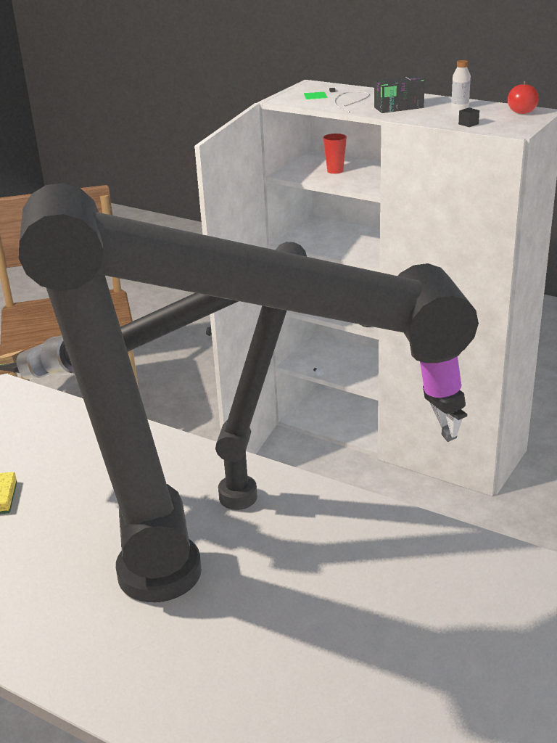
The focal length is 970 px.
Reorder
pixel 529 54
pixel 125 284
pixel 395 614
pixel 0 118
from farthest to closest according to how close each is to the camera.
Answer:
pixel 0 118, pixel 125 284, pixel 529 54, pixel 395 614

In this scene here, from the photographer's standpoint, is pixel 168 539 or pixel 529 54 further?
pixel 529 54

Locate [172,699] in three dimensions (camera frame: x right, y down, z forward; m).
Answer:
(-0.155, 0.481, 1.423)

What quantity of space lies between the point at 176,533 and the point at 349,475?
176.1cm

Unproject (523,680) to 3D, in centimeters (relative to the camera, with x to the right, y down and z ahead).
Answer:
(36.0, 45.4, 142.5)

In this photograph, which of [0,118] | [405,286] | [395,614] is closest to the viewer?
[405,286]

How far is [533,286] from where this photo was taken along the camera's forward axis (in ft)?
9.50

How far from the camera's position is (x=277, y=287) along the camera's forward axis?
138.1cm

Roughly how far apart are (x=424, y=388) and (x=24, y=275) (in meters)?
3.52

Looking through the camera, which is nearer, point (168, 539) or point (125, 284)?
point (168, 539)

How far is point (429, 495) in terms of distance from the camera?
314.1 cm

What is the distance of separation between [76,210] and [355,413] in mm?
2364

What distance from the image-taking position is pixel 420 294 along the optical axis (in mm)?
1455

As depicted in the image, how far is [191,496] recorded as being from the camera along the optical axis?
5.999 ft

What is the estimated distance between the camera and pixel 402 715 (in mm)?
1382

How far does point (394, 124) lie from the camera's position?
269.4 centimetres

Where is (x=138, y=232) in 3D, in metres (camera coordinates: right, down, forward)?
(-0.190, -0.189, 1.316)

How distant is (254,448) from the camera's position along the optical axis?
10.981ft

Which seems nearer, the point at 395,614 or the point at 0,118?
the point at 395,614

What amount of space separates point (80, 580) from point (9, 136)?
4288 mm

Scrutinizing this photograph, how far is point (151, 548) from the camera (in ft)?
5.07

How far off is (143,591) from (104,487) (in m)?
0.33

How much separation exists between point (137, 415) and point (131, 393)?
0.04 m
